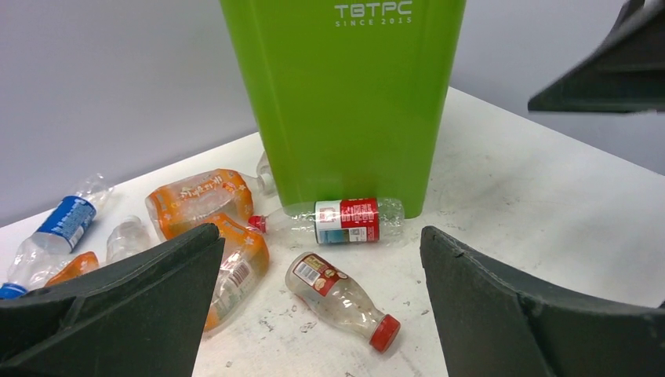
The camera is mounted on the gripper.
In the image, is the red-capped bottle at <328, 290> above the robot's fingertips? No.
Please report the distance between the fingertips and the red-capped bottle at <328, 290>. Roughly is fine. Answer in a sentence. It measures 0.27 m.
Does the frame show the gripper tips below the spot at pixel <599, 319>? No.
